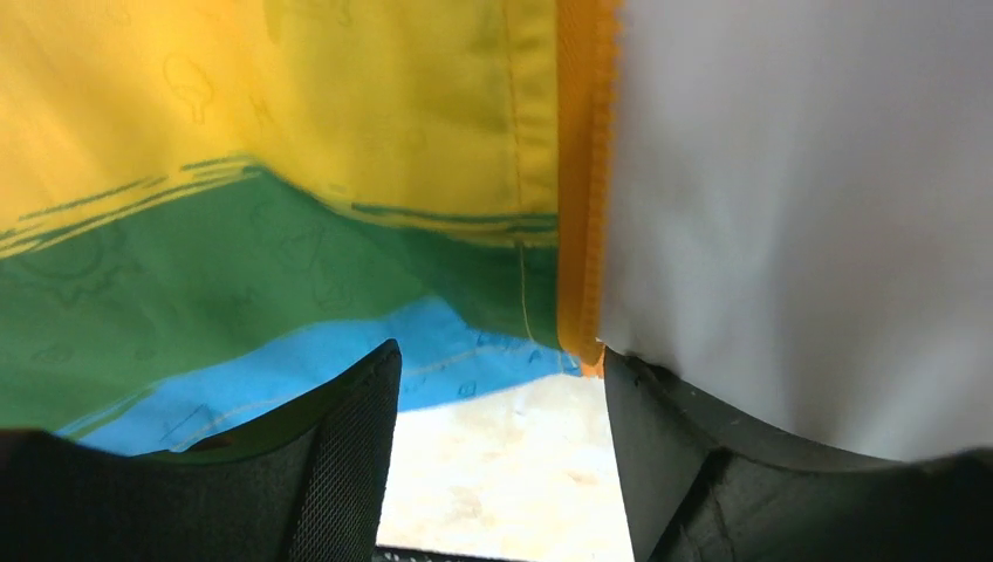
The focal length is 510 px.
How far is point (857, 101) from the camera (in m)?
0.12
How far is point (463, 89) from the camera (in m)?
0.12
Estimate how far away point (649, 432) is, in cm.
9.8
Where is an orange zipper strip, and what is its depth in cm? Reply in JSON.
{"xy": [582, 176], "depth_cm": 13.8}
